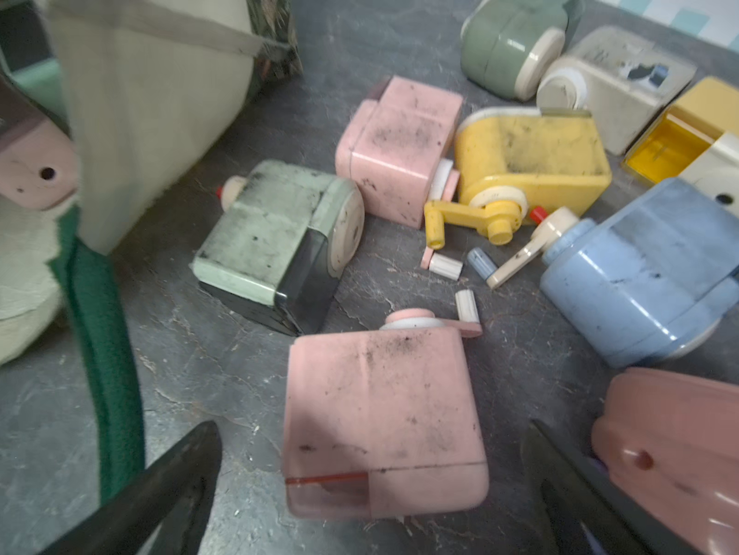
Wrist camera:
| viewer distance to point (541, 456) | 8.5 centimetres. |
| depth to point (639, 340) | 14.4 centimetres. |
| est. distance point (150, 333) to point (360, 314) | 13.0 centimetres. |
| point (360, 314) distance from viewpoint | 19.6 centimetres. |
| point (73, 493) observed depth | 16.1 centimetres. |
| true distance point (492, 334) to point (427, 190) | 9.0 centimetres. |
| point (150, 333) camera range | 19.5 centimetres. |
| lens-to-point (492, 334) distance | 18.9 centimetres. |
